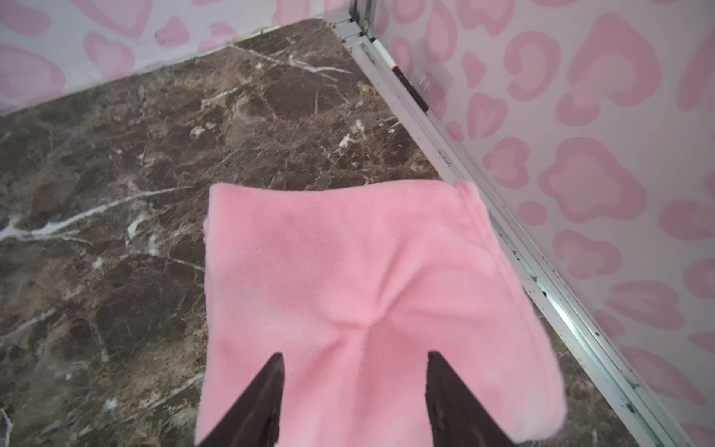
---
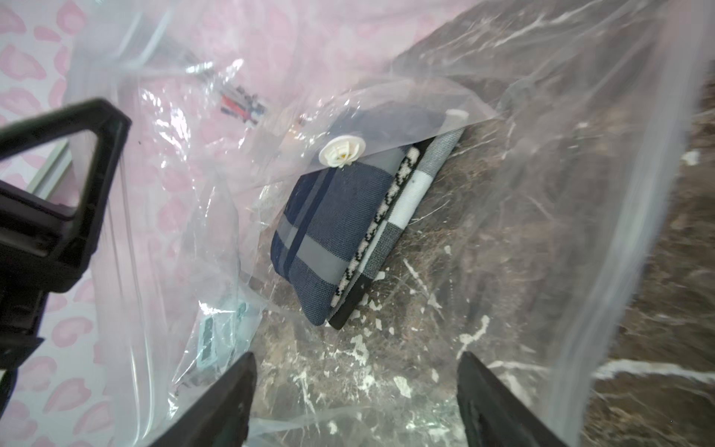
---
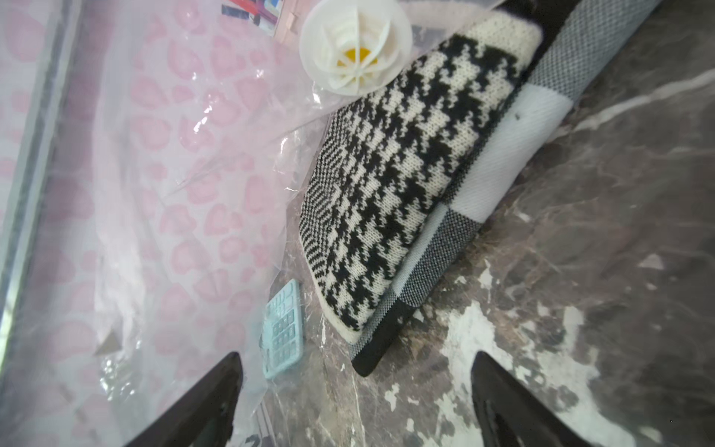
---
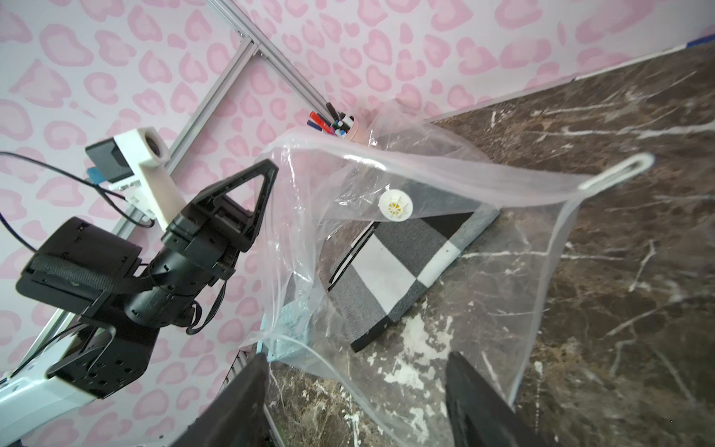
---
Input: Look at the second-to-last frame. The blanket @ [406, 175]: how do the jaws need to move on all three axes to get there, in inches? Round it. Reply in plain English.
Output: You'd move 1 inch right, 2 inches up and 4 inches forward.
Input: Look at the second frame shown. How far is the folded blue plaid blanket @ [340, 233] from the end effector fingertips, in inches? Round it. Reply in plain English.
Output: The folded blue plaid blanket @ [340, 233] is 9 inches away.
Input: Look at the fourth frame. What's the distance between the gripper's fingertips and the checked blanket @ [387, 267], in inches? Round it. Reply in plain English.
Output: The fingertips are 14 inches from the checked blanket @ [387, 267].
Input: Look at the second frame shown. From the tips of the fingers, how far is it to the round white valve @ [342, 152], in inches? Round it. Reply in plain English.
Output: About 9 inches from the round white valve @ [342, 152].
